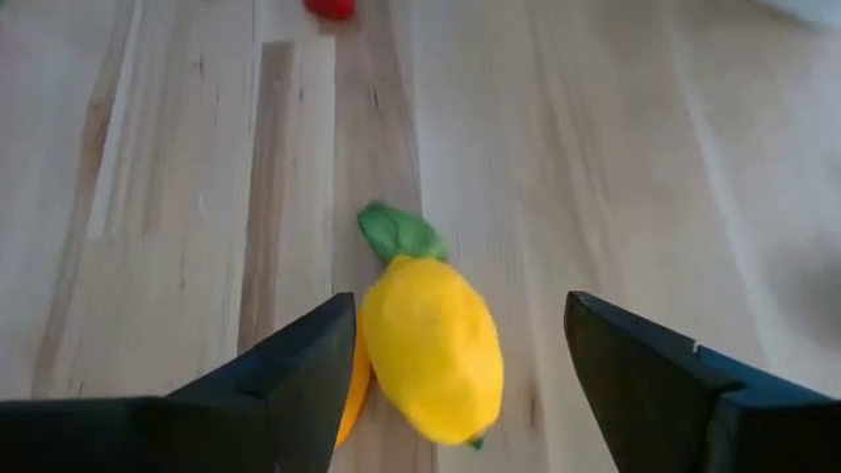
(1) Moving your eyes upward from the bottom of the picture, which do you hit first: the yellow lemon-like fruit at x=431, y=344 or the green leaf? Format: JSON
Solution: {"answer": "the yellow lemon-like fruit"}
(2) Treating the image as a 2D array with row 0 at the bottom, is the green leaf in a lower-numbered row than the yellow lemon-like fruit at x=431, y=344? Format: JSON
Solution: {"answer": "no"}
